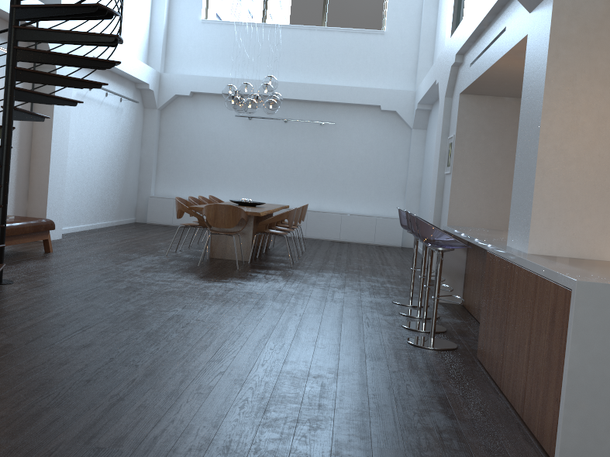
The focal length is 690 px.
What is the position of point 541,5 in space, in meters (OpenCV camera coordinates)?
(1.59, -1.50, 4.65)

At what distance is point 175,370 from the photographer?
13.6ft

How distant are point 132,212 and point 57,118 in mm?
5095

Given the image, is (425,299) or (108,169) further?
(108,169)

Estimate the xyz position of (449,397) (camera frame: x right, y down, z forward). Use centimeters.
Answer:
(85, 100, 411)

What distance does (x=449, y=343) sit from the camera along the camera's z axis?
554cm

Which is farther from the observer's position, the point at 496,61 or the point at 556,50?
the point at 496,61

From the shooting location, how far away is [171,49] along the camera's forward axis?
50.1ft

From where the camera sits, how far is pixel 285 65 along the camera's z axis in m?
15.1

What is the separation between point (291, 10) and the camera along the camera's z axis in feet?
50.4

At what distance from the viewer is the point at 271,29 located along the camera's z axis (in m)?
15.1

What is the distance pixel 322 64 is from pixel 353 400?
12082 millimetres

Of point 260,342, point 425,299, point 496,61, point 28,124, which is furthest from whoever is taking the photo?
point 28,124

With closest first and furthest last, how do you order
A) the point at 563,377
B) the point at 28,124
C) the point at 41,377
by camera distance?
the point at 563,377
the point at 41,377
the point at 28,124

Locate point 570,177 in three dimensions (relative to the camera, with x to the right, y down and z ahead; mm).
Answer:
(1684, -324, 4421)

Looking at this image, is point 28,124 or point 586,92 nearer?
point 586,92

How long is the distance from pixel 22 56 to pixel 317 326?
371cm

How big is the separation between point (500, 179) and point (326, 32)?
24.4 ft

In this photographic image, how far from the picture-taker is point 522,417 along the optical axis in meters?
3.80

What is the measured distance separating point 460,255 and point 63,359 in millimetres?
4748

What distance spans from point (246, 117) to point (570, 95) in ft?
36.5

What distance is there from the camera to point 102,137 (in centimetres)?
1277

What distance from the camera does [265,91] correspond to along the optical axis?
9.71 metres
